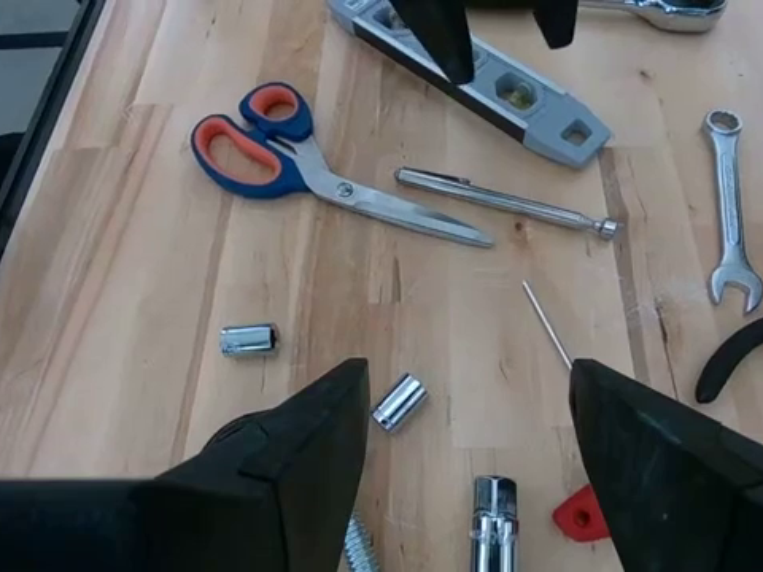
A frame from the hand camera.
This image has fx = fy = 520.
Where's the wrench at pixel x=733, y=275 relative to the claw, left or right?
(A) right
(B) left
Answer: (A) right
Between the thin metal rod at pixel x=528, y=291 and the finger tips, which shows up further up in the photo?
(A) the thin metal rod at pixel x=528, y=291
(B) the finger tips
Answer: (A) the thin metal rod at pixel x=528, y=291
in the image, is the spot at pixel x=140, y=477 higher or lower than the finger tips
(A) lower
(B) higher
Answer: (A) lower
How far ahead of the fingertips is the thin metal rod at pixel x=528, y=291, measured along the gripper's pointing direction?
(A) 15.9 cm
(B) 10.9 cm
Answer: (A) 15.9 cm
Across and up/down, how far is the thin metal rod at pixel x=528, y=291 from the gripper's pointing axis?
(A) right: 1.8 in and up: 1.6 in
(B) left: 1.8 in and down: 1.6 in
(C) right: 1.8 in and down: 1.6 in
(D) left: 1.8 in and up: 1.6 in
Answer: (C) right: 1.8 in and down: 1.6 in
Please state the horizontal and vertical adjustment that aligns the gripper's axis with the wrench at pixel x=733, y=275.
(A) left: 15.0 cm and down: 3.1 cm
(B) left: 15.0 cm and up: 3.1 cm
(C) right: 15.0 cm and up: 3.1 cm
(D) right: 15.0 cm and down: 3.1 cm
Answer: (D) right: 15.0 cm and down: 3.1 cm
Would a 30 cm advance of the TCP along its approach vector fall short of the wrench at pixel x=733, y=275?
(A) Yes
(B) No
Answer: (B) No
